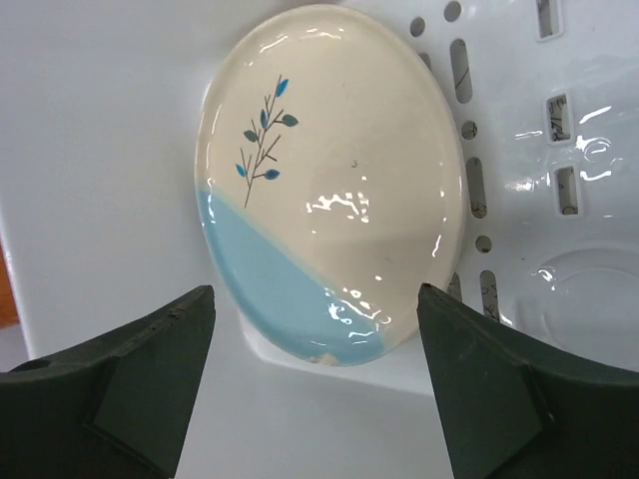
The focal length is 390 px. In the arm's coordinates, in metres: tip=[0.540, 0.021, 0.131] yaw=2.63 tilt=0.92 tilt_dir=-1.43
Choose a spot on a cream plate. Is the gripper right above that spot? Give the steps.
Cream plate: at (331, 192)
Where the gripper would land: (408, 258)
Error right in the image ≈ -0.047 m
Error up in the image ≈ 0.034 m
Image right, in the arm's axes = (cos(yaw), sin(yaw)) = (cos(2.63), sin(2.63)) = (-0.872, 0.490)
Image up, in the arm's axes = (-sin(yaw), cos(yaw)) = (-0.490, -0.872)
Move = error right × image right + error up × image up = -0.047 × (-0.872, 0.490) + 0.034 × (-0.490, -0.872) = (0.024, -0.053) m
Target = tip + move = (0.540, 0.021) + (0.024, -0.053) = (0.564, -0.032) m
Length of the move = √(0.024² + (-0.053)²) = 0.058 m
Lined up (within 0.02 m)? 0.058 ≥ 0.02, so no
